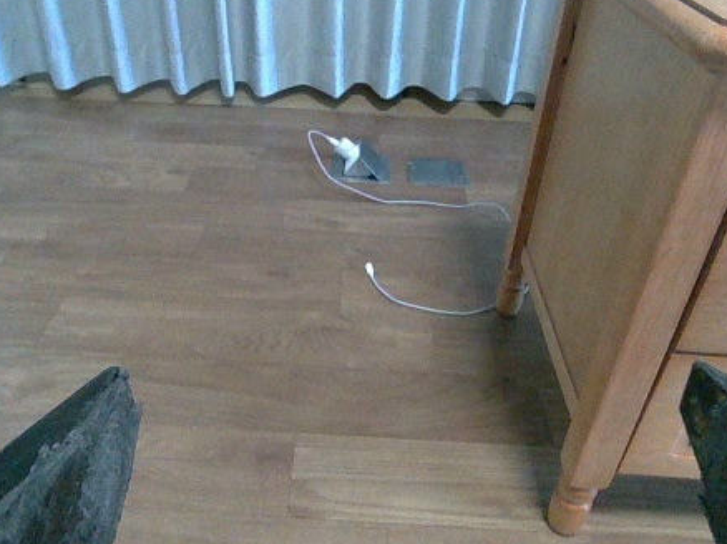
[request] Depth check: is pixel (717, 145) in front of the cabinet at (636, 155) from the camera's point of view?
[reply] Yep.
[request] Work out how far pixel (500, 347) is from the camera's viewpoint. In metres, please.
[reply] 0.957 m.
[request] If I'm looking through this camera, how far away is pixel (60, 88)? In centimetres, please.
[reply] 159.6 cm.
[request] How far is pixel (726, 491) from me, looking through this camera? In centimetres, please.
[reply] 9.0 cm.
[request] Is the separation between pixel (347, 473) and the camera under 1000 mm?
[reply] Yep.
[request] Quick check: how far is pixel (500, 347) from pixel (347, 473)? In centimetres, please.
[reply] 31.7 cm.
